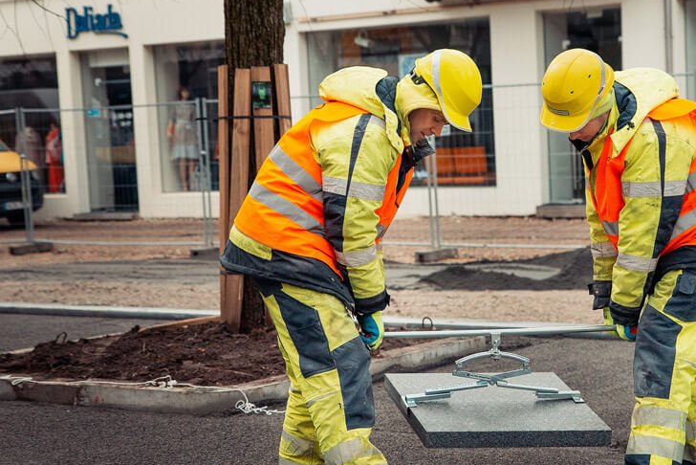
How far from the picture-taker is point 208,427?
22.2 feet

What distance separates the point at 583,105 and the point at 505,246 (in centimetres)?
1063

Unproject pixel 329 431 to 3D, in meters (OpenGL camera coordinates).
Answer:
(-0.07, -0.72, -4.75)

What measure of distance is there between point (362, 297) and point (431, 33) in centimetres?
1739

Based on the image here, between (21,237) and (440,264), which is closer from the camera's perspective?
(440,264)

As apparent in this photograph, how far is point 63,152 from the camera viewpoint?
21405 mm

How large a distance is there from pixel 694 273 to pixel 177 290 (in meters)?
8.43

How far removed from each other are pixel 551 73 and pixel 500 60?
635 inches

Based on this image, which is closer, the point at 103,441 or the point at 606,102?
the point at 606,102

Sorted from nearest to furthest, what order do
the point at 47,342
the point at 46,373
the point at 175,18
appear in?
1. the point at 46,373
2. the point at 47,342
3. the point at 175,18

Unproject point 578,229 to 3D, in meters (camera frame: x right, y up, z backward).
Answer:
(3.15, 0.05, -17.75)

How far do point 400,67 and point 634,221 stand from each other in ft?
57.3

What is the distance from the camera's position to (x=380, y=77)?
486cm

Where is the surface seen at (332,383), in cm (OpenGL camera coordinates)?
(-6, -55, -478)

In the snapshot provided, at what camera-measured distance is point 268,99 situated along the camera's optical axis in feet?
28.0

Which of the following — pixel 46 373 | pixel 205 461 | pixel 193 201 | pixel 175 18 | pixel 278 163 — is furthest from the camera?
pixel 175 18

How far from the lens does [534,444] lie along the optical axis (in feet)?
15.9

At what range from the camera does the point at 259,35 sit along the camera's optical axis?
8587 mm

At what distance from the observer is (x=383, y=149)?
468cm

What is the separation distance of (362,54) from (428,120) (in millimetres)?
18057

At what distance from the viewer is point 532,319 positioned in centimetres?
990

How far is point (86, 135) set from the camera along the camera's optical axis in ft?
70.5

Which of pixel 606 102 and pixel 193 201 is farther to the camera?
pixel 193 201
